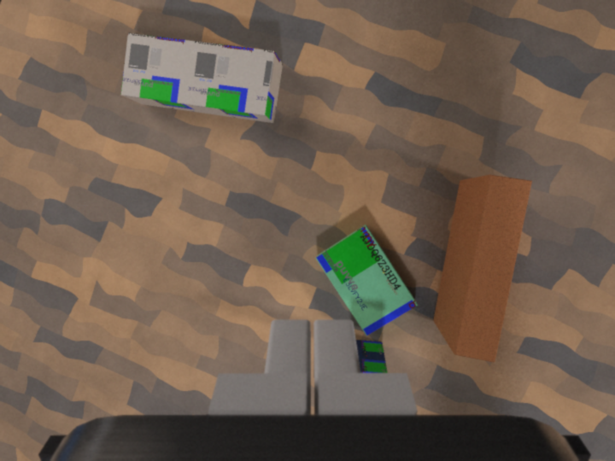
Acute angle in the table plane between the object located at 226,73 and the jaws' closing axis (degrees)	9
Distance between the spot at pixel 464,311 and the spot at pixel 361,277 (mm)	130
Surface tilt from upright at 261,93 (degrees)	90
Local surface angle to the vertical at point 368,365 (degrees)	0
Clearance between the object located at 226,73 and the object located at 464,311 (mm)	237
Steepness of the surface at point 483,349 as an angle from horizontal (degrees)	0
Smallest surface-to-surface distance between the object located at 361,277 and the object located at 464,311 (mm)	26
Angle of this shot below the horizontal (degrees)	82
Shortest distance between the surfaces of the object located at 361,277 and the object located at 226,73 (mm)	168
